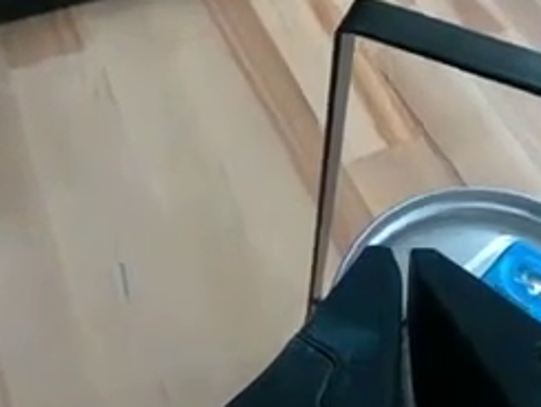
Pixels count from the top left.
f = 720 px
<question>Can you tell how far pixel <409, 337> is from the camera? In cm, please. Roughly is fine.</question>
<answer>around 9 cm</answer>
<question>Determine the distance from pixel <400, 32> to pixel <493, 180>. In cm, please. Roughly is fine.</question>
<answer>around 21 cm</answer>
<question>How far into the scene is pixel <502, 173>, counting from the camera? In cm, please. Roughly is fine.</question>
<answer>around 34 cm</answer>
<question>how about pixel <285, 85>, is it farther than 50 cm from the camera
Write 1 for yes and 0 for no.</question>
<answer>0</answer>
<question>Say the depth of pixel <493, 180>. In cm, please. Roughly is fine.</question>
<answer>around 34 cm</answer>
<question>Pixel <400, 32> is it farther from camera than pixel <162, 9>? Write 1 for yes and 0 for no.</question>
<answer>0</answer>
<question>How far apart are pixel <409, 337> and pixel <285, 85> in real space, point to point? In cm, please. Roughly is fine.</question>
<answer>around 29 cm</answer>
<question>Give me the depth of pixel <193, 248>. In cm, please. Roughly is fine.</question>
<answer>around 32 cm</answer>
